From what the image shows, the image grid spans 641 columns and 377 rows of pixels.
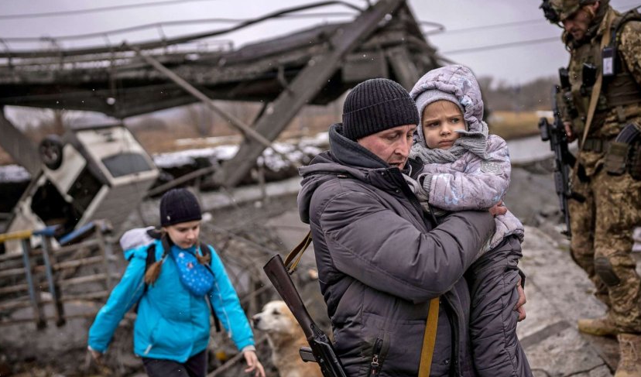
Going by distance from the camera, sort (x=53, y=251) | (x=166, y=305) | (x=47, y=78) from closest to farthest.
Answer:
1. (x=166, y=305)
2. (x=53, y=251)
3. (x=47, y=78)

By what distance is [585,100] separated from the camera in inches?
133

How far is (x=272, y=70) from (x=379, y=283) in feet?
29.8

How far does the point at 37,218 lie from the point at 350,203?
11.9 meters

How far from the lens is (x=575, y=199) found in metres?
3.50

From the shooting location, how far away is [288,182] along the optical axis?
2260cm

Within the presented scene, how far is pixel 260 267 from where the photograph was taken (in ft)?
21.9

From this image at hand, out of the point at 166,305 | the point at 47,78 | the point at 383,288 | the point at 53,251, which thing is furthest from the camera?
the point at 47,78

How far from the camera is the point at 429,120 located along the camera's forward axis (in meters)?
1.84

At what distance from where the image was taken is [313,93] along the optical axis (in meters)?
9.11

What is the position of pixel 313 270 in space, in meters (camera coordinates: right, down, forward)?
(-0.10, 1.08, 6.34)

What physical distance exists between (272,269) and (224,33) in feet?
21.5

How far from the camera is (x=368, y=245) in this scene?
4.74ft

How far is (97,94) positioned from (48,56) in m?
1.38

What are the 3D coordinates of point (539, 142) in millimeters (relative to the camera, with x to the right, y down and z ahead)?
(9669, -2019, 21244)

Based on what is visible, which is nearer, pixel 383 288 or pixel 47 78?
pixel 383 288

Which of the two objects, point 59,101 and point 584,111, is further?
point 59,101

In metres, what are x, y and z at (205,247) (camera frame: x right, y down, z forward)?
(-0.76, 0.39, 3.20)

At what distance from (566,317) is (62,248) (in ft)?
22.1

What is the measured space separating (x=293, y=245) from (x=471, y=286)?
24.0 ft

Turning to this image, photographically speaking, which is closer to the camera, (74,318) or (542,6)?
(542,6)

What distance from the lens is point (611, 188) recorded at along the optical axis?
3.17 meters

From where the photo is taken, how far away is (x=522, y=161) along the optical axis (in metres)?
16.2
